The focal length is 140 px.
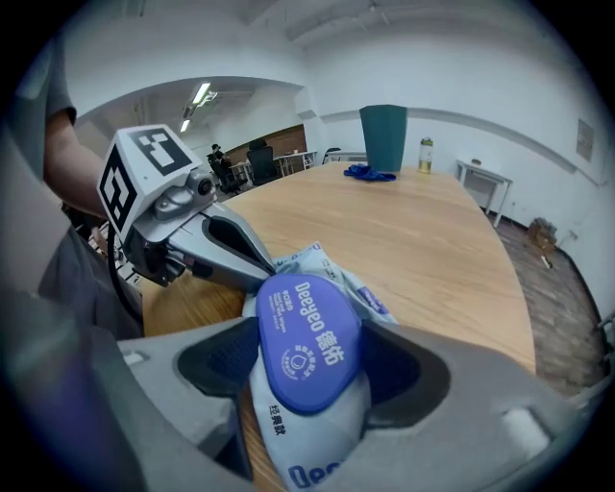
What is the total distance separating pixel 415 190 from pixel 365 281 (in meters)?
0.39

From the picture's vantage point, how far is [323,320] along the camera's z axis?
0.09 metres

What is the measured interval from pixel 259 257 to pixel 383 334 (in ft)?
0.42

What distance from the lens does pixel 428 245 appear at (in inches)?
7.11

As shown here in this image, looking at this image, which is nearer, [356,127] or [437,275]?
[437,275]

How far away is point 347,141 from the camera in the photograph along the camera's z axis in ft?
7.97

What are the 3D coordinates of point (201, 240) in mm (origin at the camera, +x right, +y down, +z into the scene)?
(-92, -5, 108)

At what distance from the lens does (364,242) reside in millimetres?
205

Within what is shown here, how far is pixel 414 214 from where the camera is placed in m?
0.25

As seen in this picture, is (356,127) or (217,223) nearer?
(217,223)

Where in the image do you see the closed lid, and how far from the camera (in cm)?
(307,340), 8.5 cm

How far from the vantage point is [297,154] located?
2772 millimetres

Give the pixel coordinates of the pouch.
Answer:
(317, 451)

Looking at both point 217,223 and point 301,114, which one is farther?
point 301,114

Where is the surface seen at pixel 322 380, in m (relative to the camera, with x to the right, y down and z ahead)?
(0.008, 0.076, 0.065)

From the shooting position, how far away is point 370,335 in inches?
3.45

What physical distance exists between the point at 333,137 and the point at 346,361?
3.39 m

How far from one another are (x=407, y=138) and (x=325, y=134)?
5.311ft

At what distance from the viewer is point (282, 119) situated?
8.993ft
